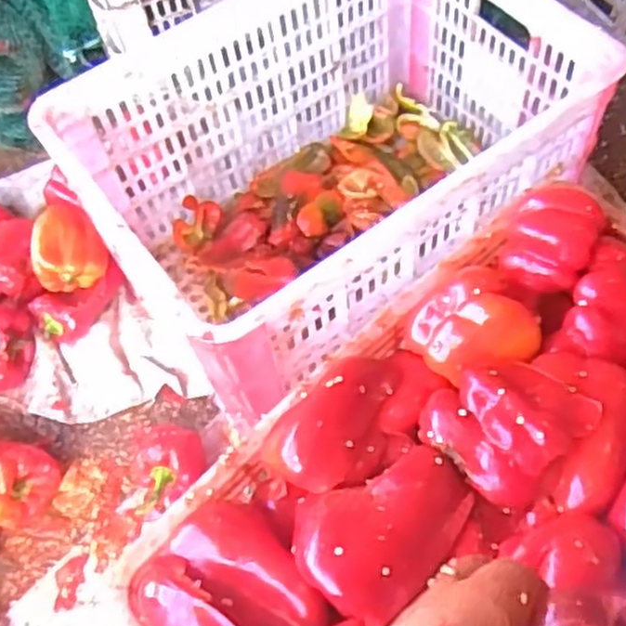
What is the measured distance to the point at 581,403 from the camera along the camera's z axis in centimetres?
49.6

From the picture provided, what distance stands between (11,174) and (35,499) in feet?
1.604

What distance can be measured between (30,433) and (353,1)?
2.128 ft

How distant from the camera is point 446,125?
1.001 m

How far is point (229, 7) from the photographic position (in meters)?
0.796

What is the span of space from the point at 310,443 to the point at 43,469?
43.1cm

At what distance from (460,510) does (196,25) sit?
0.575 meters

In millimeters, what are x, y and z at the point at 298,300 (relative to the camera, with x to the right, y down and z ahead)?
(-12, -11, 621)

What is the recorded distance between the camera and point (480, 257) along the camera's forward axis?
2.036 ft

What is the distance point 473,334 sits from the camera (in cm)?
55.6

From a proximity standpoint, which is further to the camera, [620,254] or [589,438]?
[620,254]

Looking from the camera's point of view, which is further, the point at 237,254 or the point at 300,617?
the point at 237,254

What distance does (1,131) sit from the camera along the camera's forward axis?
111.5 cm

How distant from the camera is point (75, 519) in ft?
2.745

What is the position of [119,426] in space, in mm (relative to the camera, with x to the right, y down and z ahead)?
(-226, 133, 883)

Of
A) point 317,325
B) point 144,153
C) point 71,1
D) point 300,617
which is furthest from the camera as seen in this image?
point 71,1

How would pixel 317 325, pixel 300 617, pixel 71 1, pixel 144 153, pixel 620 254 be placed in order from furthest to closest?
pixel 71 1 > pixel 144 153 > pixel 317 325 > pixel 620 254 > pixel 300 617

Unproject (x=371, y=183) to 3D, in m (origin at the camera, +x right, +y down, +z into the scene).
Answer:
(0.076, -0.165, 0.929)

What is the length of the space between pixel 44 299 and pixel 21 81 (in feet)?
1.275

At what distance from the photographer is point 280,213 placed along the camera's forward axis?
0.937 m

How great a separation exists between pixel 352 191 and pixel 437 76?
0.696 feet

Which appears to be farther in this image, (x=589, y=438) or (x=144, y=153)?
(x=144, y=153)

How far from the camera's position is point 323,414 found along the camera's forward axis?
1.718ft
